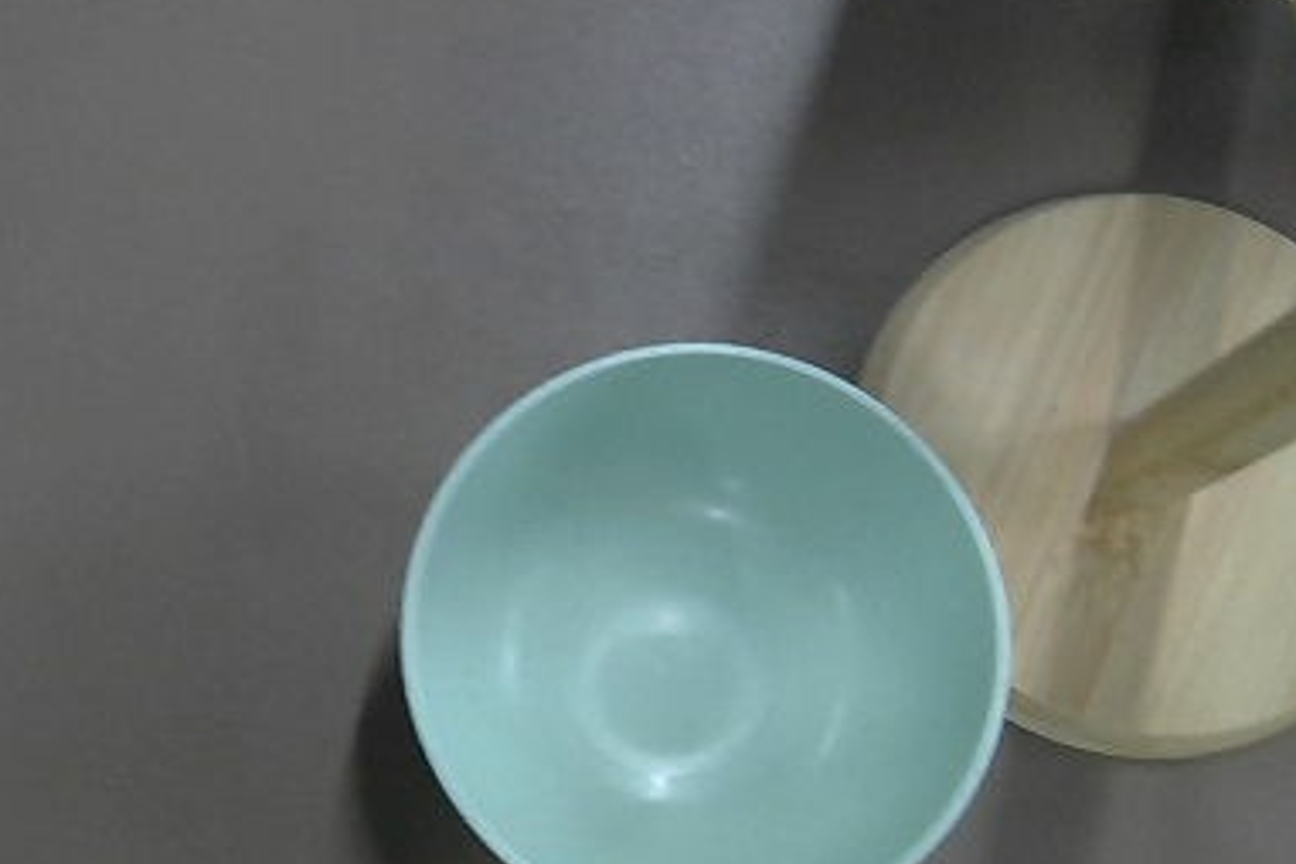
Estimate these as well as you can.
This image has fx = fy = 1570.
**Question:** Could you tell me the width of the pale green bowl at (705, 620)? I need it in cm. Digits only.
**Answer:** 13.4

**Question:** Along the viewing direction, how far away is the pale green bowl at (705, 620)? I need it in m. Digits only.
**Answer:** 0.399

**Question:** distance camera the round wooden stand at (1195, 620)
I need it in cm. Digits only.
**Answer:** 40.0

